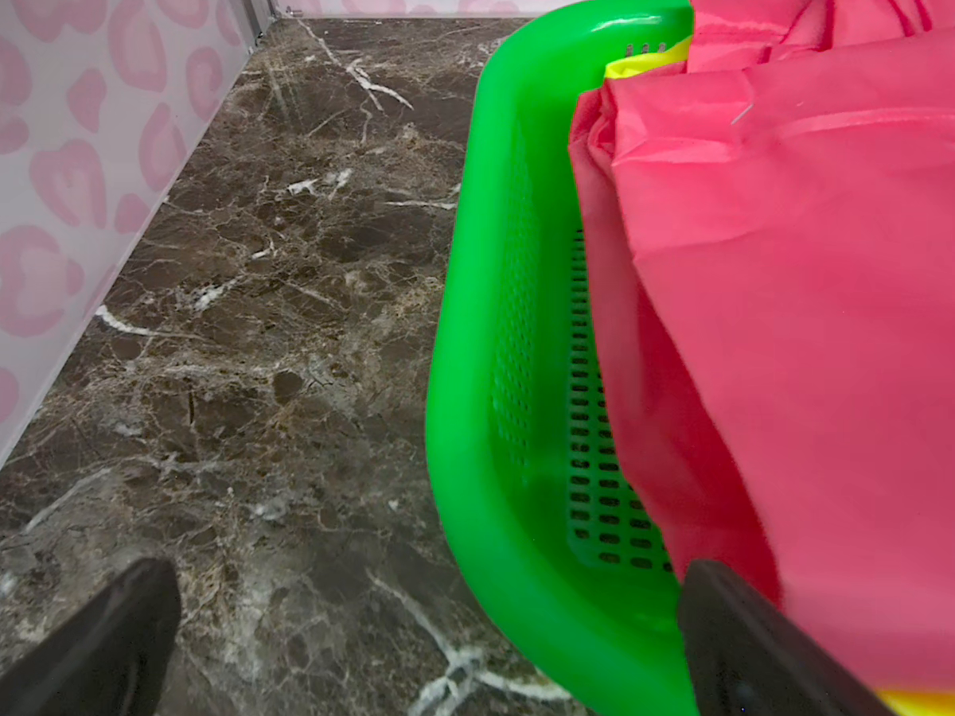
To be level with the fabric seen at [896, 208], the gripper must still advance 9.0 cm.
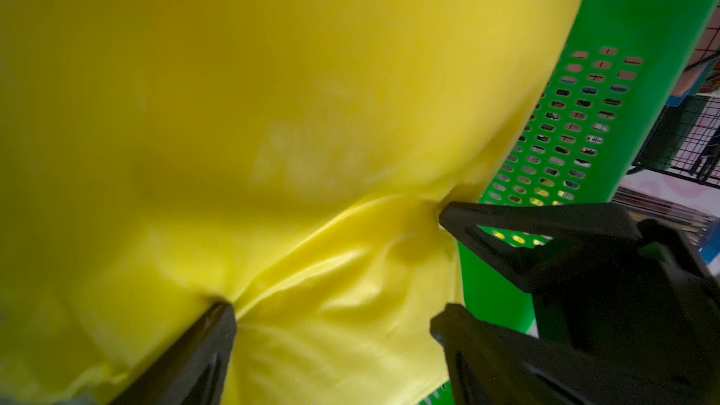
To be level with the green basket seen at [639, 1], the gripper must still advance 9.6 cm.
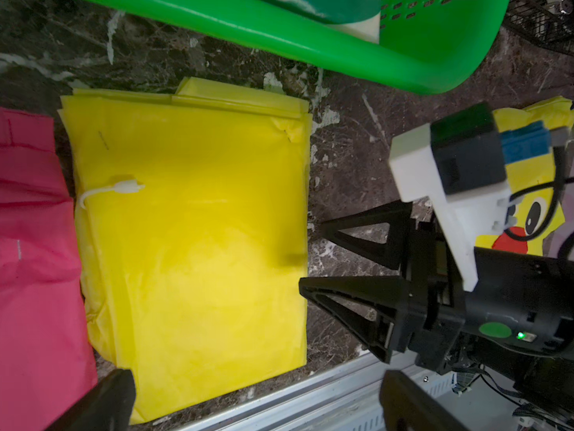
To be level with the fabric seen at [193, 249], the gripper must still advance 11.3 cm.
